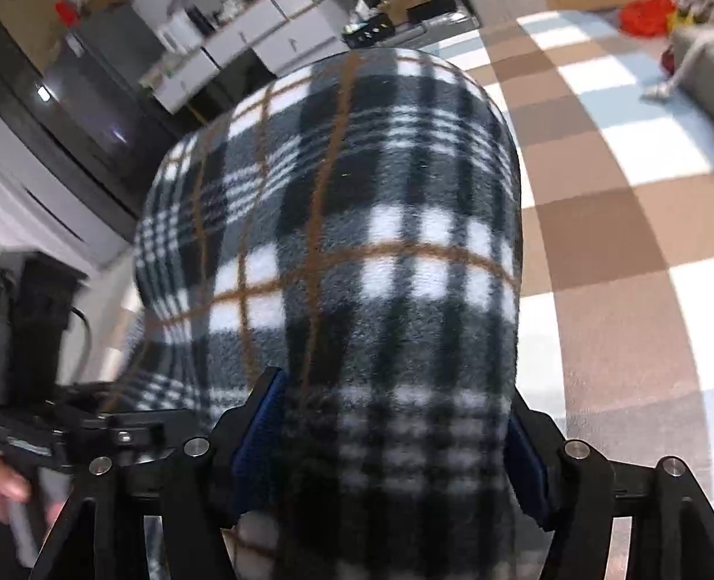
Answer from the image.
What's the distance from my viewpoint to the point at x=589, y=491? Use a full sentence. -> From where the picture was taken, the point at x=589, y=491 is about 5.5 cm away.
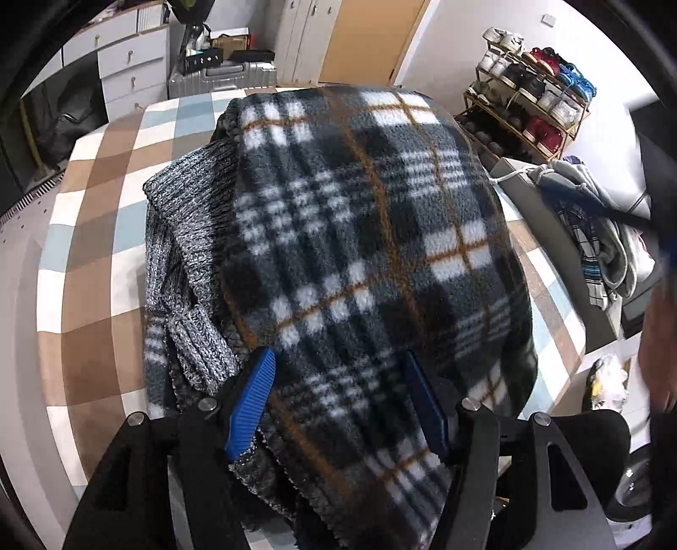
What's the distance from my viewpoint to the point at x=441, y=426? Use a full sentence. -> From where the picture was taken, the point at x=441, y=426 is about 6.5 cm away.
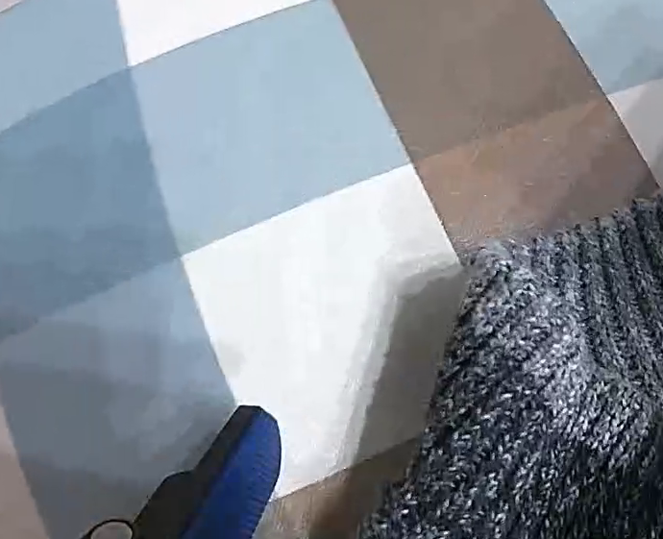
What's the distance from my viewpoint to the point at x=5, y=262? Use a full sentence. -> From where the picture was taken, the point at x=5, y=262 is about 13.9 cm away.
